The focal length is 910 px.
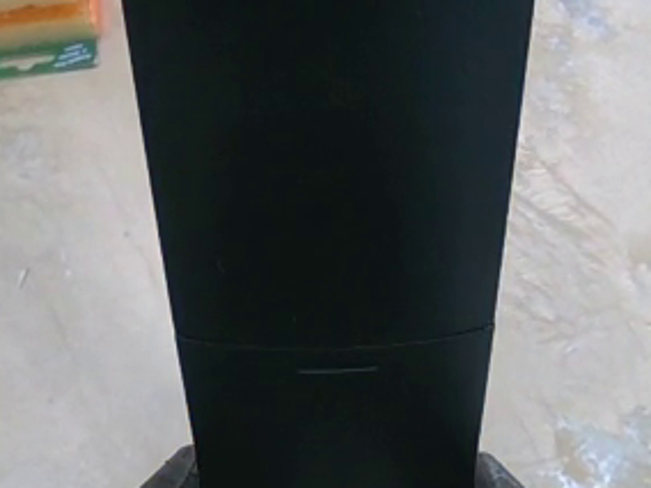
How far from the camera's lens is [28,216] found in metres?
0.400

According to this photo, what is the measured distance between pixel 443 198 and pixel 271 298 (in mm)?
22

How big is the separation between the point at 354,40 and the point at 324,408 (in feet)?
0.150

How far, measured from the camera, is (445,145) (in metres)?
0.095

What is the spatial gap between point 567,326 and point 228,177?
28.4 centimetres

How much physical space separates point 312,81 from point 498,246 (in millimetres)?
30

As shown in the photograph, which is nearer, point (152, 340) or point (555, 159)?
point (152, 340)

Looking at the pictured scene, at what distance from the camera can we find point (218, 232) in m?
0.099

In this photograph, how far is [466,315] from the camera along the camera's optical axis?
106mm

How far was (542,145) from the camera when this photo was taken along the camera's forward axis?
39.5 centimetres

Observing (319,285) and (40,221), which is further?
(40,221)

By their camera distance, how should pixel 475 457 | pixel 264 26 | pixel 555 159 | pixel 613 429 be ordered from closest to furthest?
pixel 264 26
pixel 475 457
pixel 613 429
pixel 555 159

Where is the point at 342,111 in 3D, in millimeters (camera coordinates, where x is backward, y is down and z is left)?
(-92, -13, -2)

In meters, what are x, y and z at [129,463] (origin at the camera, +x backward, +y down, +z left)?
(-0.344, 0.085, 0.076)

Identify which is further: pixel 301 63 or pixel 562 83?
pixel 562 83

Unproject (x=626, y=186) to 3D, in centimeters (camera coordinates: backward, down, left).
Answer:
(-38.2, -2.4, -12.7)

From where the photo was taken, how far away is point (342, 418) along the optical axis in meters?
0.112

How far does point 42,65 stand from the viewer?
1.433 ft

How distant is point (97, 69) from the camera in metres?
0.434

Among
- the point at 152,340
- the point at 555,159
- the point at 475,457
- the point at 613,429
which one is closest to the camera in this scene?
the point at 475,457

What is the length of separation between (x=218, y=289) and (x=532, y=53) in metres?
0.345

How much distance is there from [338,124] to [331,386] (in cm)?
3.3

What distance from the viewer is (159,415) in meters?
0.352
